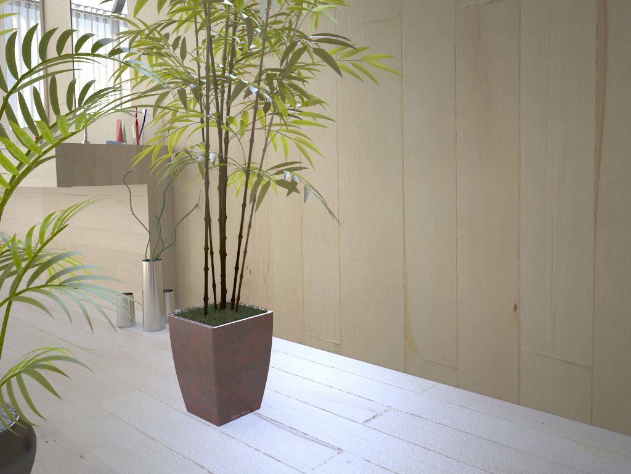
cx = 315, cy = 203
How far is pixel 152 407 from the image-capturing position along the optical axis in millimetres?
1505

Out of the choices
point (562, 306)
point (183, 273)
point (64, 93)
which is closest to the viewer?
point (562, 306)

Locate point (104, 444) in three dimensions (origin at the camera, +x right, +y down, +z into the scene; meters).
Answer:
(-0.51, 0.57, 1.31)

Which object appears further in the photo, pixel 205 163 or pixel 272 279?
pixel 272 279

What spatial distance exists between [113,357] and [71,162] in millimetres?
811

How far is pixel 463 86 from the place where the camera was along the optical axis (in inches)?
60.6

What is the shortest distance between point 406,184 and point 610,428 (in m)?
0.83

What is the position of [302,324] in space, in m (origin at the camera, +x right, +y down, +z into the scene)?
(-0.05, 0.45, 2.03)

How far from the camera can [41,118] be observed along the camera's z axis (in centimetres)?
110

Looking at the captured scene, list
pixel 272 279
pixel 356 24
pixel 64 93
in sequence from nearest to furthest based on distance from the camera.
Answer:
pixel 356 24, pixel 272 279, pixel 64 93

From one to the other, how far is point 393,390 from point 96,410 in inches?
32.8

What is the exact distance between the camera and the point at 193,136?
7.97ft

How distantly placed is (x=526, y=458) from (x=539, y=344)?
12.7 inches

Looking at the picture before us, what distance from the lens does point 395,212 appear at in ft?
5.63

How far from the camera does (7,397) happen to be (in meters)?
1.59

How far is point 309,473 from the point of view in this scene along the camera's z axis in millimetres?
1160

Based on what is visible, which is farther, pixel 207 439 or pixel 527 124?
pixel 527 124

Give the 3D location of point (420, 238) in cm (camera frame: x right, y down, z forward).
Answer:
(32, 10, 166)

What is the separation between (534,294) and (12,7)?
3.86 meters

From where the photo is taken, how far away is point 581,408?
1.37 m

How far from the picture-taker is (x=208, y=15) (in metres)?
1.27

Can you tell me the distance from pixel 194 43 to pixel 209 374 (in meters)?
1.55

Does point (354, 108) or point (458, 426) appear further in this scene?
point (354, 108)
